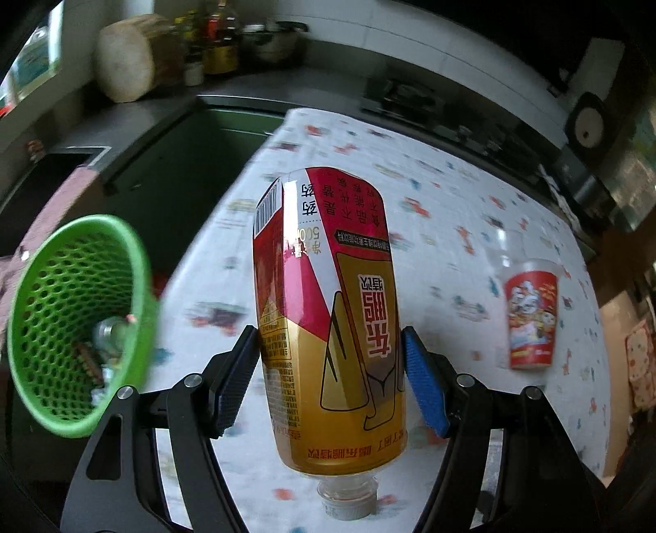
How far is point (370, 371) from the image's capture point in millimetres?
92

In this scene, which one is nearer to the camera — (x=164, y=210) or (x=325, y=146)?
(x=325, y=146)

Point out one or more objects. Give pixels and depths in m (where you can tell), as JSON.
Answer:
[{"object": "tabletop", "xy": [451, 213], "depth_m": 0.354}, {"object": "green mesh basket", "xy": [135, 263]}, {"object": "red-and-gold drink bottle", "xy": [328, 316], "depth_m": 0.093}, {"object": "red paper cup", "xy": [531, 320], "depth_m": 0.204}]

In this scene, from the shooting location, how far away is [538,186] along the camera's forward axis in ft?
2.04

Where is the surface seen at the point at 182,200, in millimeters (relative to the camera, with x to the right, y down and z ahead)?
(-425, -184, 623)

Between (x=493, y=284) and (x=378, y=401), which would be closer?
(x=378, y=401)

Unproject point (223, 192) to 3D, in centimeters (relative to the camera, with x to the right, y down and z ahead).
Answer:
(-36.2, -24.7, 78.3)

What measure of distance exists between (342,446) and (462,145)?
74.7 centimetres

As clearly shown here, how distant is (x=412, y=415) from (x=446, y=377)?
0.15 meters

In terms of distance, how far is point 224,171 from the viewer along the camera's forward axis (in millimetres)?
714

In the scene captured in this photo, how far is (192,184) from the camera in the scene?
0.65 metres

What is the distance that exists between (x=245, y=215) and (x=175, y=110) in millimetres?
463

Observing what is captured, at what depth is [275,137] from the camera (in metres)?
0.38

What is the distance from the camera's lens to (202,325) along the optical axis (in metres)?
0.20

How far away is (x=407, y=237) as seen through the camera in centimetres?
30.5

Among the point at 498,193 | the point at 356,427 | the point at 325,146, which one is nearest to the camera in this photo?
the point at 356,427

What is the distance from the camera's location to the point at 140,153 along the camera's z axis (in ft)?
1.32

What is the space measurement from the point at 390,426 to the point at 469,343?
19.5 cm
